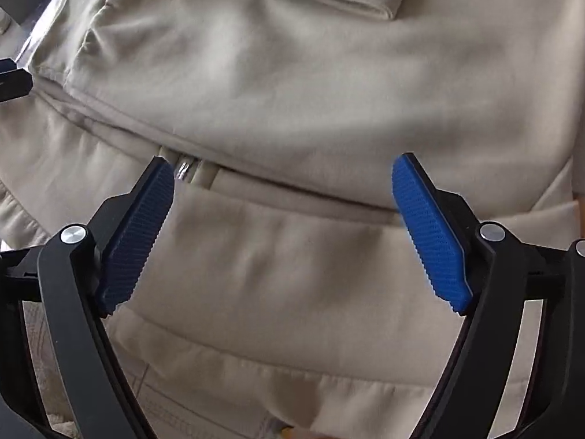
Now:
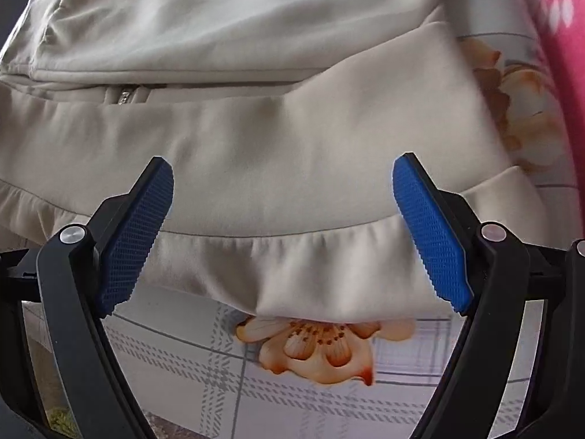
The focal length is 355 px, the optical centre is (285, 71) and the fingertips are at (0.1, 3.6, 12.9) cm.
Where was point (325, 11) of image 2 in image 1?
[451, 139]
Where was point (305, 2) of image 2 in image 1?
[429, 120]
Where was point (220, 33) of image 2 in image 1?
[320, 135]
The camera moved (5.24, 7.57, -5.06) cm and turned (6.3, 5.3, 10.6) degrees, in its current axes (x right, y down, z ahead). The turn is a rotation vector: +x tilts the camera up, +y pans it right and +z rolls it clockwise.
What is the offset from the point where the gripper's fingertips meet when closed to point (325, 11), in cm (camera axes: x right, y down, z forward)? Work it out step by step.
Match in image 1: (451, 139)
Lens distortion: large, but it has little effect on this depth
Corrected for the turn = (451, 139) rotated by (-6.3, -5.3, -10.6) degrees = (429, 148)
Disparity in y = 148 - 11 = 137 px
Pixels from centre = 148 - 71 = 77 px
Depth = (focal length × move down - pixels from centre × move ahead) / disparity = (355 × 7.57 - 77 × (-5.06)) / 137 = (2687.35 - (-389.62)) / 137 = 3076.97 / 137 = 22.5 cm
Right of the camera = (x - centre x) × depth / focal length = (325 - 285) × 22.5 / 355 = 2.5 cm
Down from the camera = (y - centre y) × depth / focal length = (11 - 71) × 22.5 / 355 = -3.8 cm
Offset = (right, down, depth) - fingertips = (2.5, -3.8, 22.5) - (0.1, 3.6, 12.9) = (2.4, -7.4, 9.6) cm
Between the fingers? no
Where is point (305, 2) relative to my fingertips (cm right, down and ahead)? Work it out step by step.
Match in image 1: (429, 120)
Lens distortion: small
Corrected for the turn = (429, 120) rotated by (-6.3, -5.3, -10.6) degrees = (404, 134)
Disparity in y = 134 - 2 = 132 px
Pixels from centre = 134 - 71 = 63 px
Depth = (focal length × move down - pixels from centre × move ahead) / disparity = (355 × 7.57 - 63 × (-5.06)) / 132 = (2687.35 - (-318.78)) / 132 = 3006.13 / 132 = 22.8 cm
Right of the camera = (x - centre x) × depth / focal length = (305 - 285) × 22.8 / 355 = 1.3 cm
Down from the camera = (y - centre y) × depth / focal length = (2 - 71) × 22.8 / 355 = -4.4 cm
Offset = (right, down, depth) - fingertips = (1.3, -4.4, 22.8) - (0.1, 3.6, 12.9) = (1.2, -8.0, 9.9) cm
Between the fingers? no
